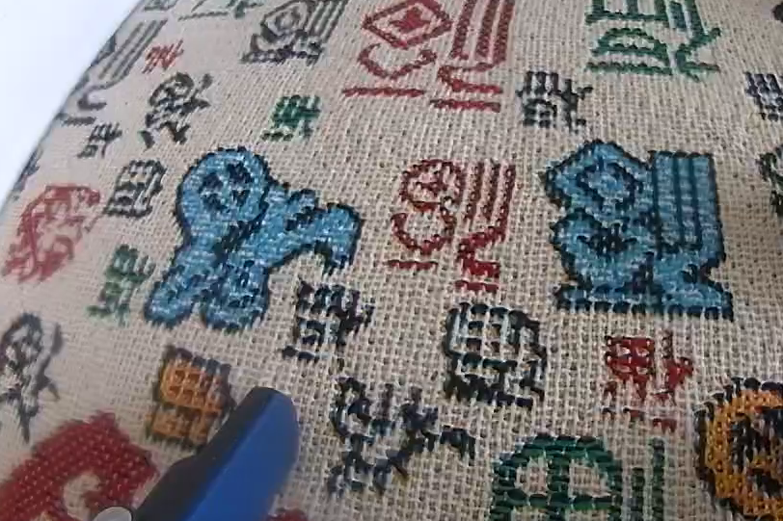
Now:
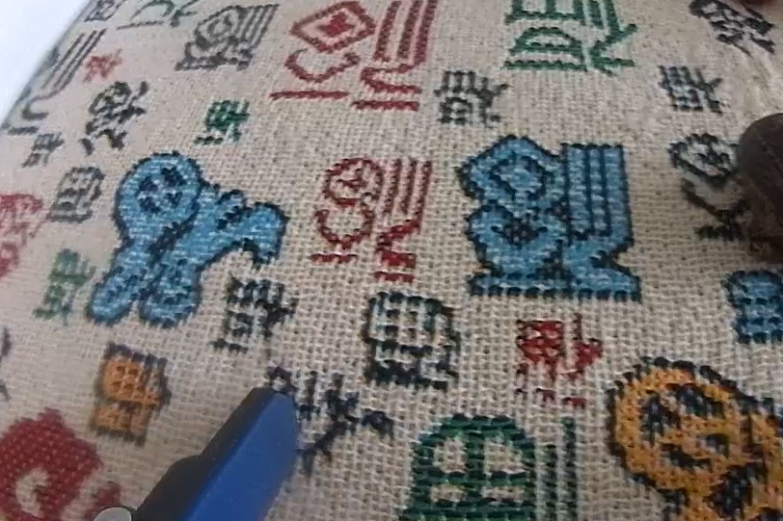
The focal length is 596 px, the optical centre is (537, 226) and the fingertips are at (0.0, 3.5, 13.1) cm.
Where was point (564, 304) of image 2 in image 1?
[654, 320]
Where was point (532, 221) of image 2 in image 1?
[621, 231]
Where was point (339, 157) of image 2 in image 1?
[417, 158]
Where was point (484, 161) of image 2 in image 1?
[570, 167]
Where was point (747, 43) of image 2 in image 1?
out of view
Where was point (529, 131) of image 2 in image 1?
[616, 136]
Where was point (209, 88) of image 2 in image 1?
[277, 81]
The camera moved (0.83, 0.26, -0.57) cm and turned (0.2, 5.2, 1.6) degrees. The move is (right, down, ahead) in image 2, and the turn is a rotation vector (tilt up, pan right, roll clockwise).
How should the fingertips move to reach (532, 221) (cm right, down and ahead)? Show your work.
Match in image 1: (621, 231)
Lens distortion: small
With the camera's turn undone = (621, 231) rotated by (-0.2, -5.2, -1.6) degrees = (567, 231)
Parallax in x = 567 − 532 = 35 px
Pixels from centre = 567 − 537 = 30 px
Depth = (focal length × move right − pixels from centre × move ahead) ÷ parallax = (596 × 0.83 − 30 × (-0.57)) ÷ 35 = (494.68 − (-17.1)) ÷ 35 = 511.78 ÷ 35 = 14.6 cm
Right of the camera = (x − centre x) × depth ÷ focal length = (532 − 537) × 14.6 ÷ 596 = -0.1 cm
Down from the camera = (y − centre y) × depth ÷ focal length = (221 − 226) × 14.6 ÷ 596 = -0.1 cm
From the fingertips = (right, down, depth) − fingertips = (-0.1, -0.1, 14.6) − (0.0, 3.5, 13.1) = (-0.1, -3.6, 1.5) cm
If I closed now, would that point be between the fingertips? no
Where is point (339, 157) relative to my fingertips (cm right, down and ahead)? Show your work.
Match in image 1: (417, 158)
Lens distortion: too large to triangulate
Depth ≈ 15.8 cm
Right of the camera ≈ -5.5 cm
Down from the camera ≈ -1.9 cm
From the fingertips = (right, down, depth) − fingertips = (-5.5, -1.9, 15.8) − (0.0, 3.5, 13.1) = (-5.5, -5.4, 2.7) cm
If I closed now, would that point be between the fingertips? no
